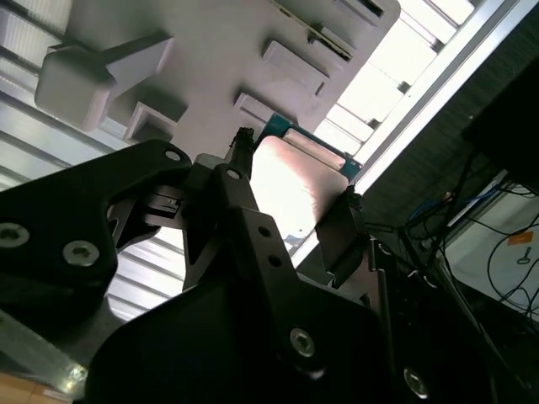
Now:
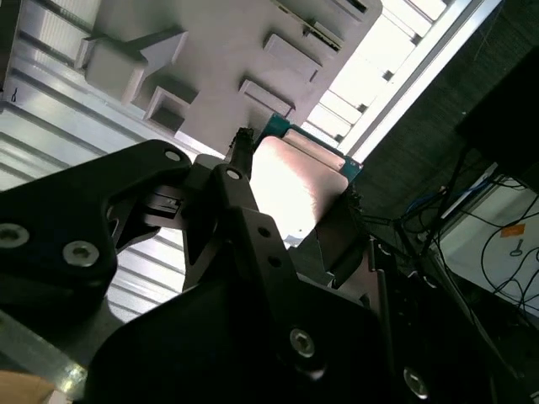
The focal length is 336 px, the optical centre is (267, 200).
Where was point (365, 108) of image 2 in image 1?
[378, 123]
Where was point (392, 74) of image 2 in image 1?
[408, 86]
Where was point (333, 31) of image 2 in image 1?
[342, 38]
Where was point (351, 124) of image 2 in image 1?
[362, 142]
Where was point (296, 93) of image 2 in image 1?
[299, 108]
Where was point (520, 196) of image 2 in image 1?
[529, 204]
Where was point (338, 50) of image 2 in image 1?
[348, 59]
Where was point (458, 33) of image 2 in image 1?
[487, 39]
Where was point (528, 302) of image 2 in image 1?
[535, 310]
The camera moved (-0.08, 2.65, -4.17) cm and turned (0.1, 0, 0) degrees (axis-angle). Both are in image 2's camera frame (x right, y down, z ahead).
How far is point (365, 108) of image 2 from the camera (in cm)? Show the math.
In image 1: (378, 123)
Lens distortion: small
Without the rotation = (378, 123) rotated by (-0.1, 0, 0) degrees = (378, 124)
Disparity in y = 124 - 108 = 16 px
Pixels from centre = 124 - 200 = -76 px
Depth = (focal length * move down - pixels from centre * move ahead) / disparity = (336 * 2.65 - (-76) * (-4.17)) / 16 = (890.4 - 316.92) / 16 = 573.48 / 16 = 35.8 cm
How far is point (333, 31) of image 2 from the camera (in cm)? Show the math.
In image 1: (342, 38)
Lens distortion: small
Without the rotation = (342, 38) rotated by (-0.1, 0, 0) degrees = (342, 39)
Disparity in x = 342 - 333 = 9 px, too small to triangulate
Estimated depth: about 30.7 cm
